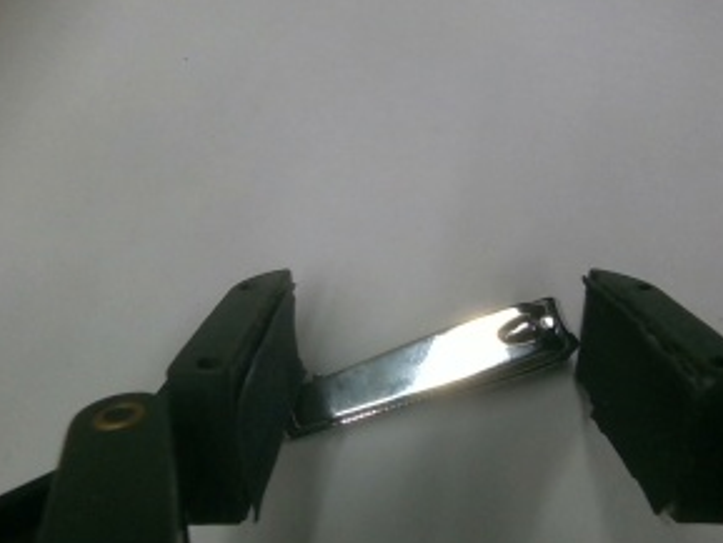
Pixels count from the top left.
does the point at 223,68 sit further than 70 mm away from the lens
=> yep
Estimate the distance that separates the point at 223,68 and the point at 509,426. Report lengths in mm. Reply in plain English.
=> Just about 112 mm.
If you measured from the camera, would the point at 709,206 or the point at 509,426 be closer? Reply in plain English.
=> the point at 509,426
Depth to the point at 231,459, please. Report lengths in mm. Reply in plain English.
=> 64 mm.
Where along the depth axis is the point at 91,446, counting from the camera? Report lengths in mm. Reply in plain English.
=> That's 55 mm.
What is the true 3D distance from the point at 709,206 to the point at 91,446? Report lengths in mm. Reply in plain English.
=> ~136 mm
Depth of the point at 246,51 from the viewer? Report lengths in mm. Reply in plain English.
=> 146 mm.
